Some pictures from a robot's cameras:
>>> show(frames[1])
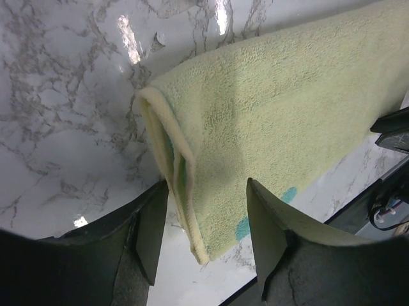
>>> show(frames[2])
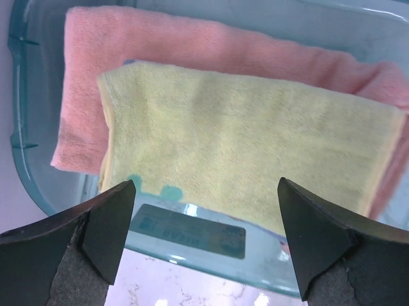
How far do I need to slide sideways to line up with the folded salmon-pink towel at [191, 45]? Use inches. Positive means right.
-0.5

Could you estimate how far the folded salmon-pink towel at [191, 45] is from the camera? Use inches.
9.4

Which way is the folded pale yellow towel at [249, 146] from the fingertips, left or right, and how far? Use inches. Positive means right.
+1.5

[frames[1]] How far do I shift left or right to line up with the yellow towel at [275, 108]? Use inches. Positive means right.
+1.6

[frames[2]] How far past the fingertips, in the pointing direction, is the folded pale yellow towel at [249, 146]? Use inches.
2.4

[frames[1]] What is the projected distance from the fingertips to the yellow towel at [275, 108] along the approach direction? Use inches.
1.4

